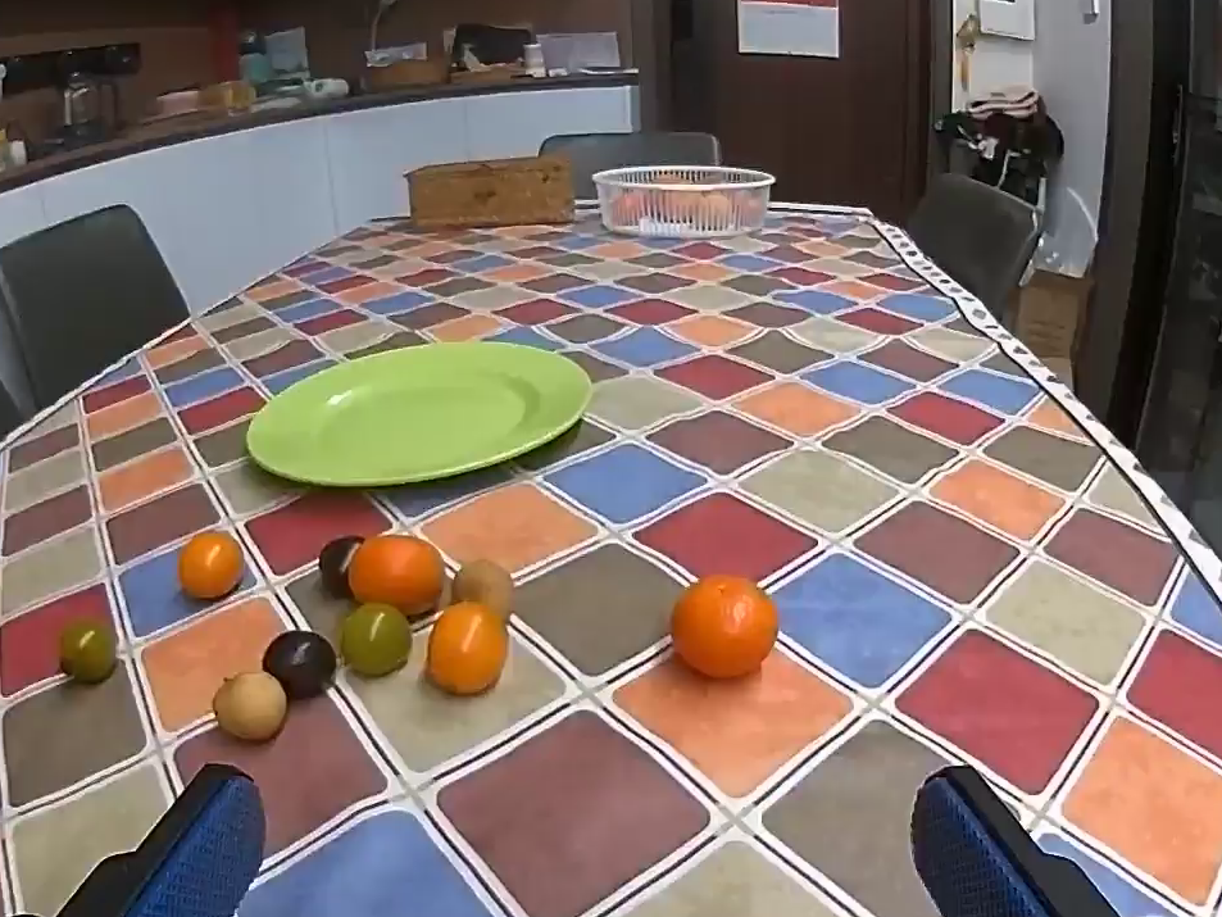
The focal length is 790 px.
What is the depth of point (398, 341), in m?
0.647
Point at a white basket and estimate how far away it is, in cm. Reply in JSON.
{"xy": [637, 198], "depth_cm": 95.7}
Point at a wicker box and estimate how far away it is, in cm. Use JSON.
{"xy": [459, 193], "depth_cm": 109.7}
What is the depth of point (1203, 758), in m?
0.225
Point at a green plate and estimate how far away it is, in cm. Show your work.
Location: (417, 412)
Edges: (248, 438), (592, 389)
Size in the image = √((592 - 248)² + (438 - 389)²) = 347 px
True size ≈ 21.5 cm
Distance = focal length × true size / size in the image = 790 × 21.5 / 347 = 48.9 cm
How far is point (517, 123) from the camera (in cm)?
194.8
